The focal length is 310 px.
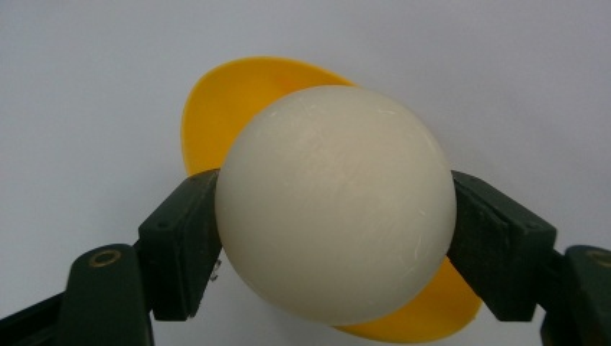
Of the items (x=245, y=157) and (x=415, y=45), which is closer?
(x=245, y=157)

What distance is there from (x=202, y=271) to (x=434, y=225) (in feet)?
0.193

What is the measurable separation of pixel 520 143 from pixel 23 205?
0.278m

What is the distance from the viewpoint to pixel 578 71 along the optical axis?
166 mm

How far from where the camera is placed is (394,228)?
0.074 m

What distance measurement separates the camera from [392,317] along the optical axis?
104 millimetres

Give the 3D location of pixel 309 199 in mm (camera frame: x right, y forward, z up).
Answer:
(1, 74, -6)

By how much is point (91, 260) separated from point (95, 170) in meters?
0.145

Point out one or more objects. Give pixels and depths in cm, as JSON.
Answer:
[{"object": "white egg-shaped ball", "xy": [335, 206], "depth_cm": 7.3}, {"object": "shallow orange bowl", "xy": [238, 101], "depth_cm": 13.3}]

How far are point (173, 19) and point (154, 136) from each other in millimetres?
81

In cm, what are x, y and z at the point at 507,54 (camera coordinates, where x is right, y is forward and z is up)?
(11.2, 17.2, 6.6)

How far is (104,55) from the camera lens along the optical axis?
0.201m

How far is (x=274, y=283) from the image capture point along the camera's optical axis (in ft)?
0.255

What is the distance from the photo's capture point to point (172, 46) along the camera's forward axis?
19.7cm

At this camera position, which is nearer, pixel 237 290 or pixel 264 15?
pixel 237 290

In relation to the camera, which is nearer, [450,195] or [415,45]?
[450,195]

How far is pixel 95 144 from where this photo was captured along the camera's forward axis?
0.186m

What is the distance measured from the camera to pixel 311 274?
7.4 centimetres
